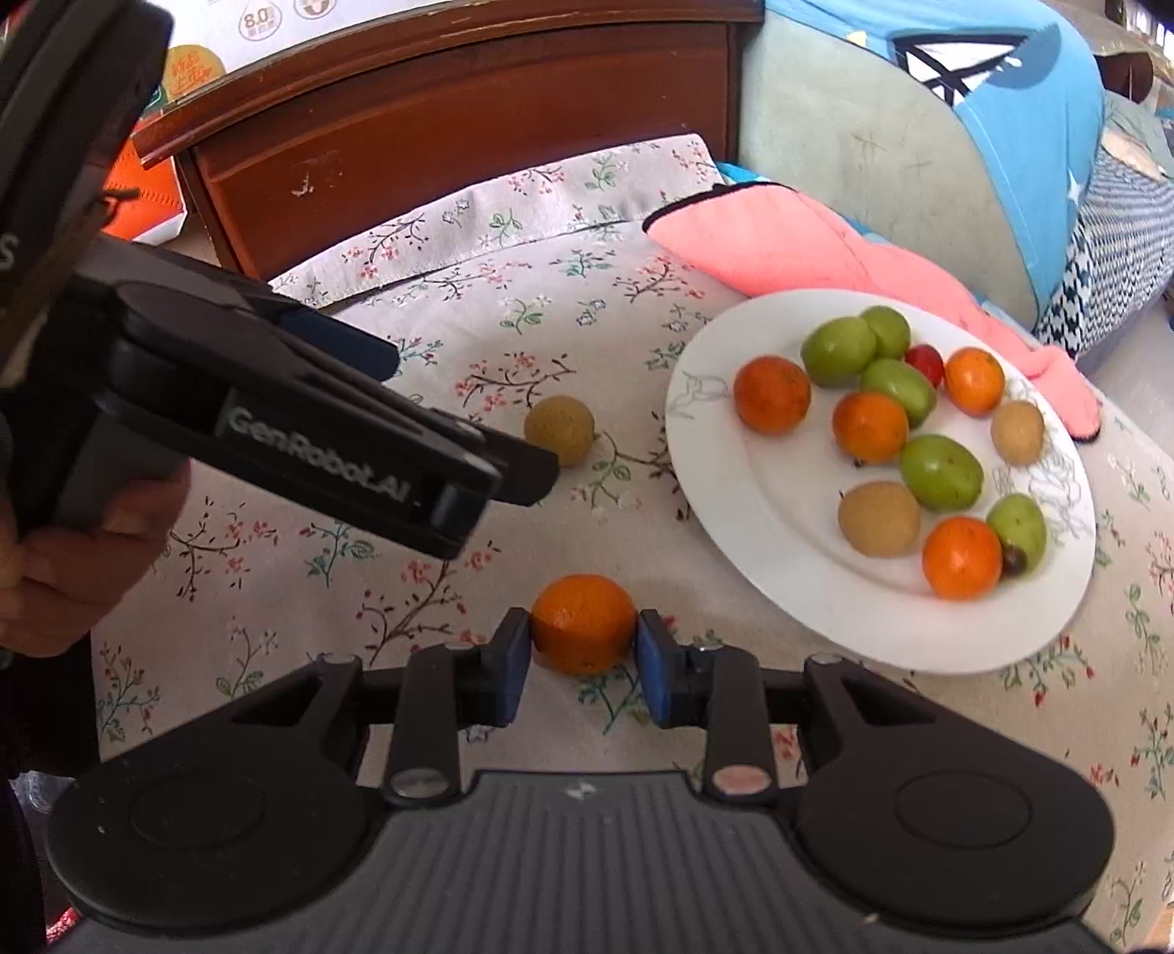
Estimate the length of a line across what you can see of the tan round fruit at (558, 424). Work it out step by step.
Physical size: about 2.9 cm
Opposite edges: (534, 406), (591, 449)
Size in pixels = sqrt((591 - 534)^2 + (449 - 406)^2) = 71 px
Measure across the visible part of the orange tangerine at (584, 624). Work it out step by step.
Physical size: about 2.7 cm
Opposite edges: (579, 574), (590, 676)
Size in pixels = sqrt((590 - 579)^2 + (676 - 574)^2) = 103 px
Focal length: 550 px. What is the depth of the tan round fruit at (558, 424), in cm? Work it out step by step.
Distance = focal length * physical size / size in pixels = 550 * 2.9 / 71 = 22.5 cm
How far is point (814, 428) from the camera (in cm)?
21.2
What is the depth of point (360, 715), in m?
0.080
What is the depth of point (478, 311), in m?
0.294
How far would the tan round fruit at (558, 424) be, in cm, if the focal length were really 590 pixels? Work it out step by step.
Distance = focal length * physical size / size in pixels = 590 * 2.9 / 71 = 24.1 cm
